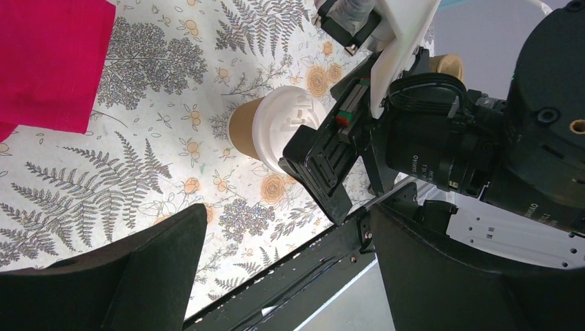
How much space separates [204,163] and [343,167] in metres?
0.21

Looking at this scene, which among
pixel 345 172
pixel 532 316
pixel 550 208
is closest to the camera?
pixel 532 316

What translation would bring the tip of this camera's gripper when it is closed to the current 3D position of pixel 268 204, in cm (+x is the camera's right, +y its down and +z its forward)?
(-3.3, 3.1, 26.6)

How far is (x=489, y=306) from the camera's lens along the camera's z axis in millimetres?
60

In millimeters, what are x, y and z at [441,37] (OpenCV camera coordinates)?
(350, -312, 699)

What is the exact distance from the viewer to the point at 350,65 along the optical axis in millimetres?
487

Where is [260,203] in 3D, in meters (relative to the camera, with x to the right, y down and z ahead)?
(-0.046, 0.047, 0.406)

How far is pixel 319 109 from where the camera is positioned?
1.025 feet

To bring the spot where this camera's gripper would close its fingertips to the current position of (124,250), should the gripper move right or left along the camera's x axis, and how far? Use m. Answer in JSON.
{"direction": "left", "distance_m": 0.046}

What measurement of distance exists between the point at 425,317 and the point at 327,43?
0.43m

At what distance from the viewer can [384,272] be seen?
128mm

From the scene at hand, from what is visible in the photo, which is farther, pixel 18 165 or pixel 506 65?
pixel 506 65

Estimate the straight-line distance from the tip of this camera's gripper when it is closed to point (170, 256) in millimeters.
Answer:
63

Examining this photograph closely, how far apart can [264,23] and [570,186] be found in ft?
1.18

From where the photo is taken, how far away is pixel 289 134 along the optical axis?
0.29 meters

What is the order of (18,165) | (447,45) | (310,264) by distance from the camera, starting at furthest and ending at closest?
(447,45) > (310,264) > (18,165)

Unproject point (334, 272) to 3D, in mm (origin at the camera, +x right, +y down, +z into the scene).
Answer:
(71, 181, 519)

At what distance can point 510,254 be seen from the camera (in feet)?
1.38

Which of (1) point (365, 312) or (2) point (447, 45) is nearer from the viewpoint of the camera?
(1) point (365, 312)

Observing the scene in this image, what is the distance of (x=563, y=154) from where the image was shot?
9.1 centimetres

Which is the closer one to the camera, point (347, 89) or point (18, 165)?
point (347, 89)

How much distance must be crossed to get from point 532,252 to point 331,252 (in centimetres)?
28.5

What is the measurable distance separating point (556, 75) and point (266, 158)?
230 millimetres

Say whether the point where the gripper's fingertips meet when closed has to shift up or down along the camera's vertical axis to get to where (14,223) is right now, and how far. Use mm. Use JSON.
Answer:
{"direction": "down", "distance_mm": 27}

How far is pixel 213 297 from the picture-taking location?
376 mm

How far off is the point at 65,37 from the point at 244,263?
0.31 metres

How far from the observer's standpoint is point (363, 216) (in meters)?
0.55
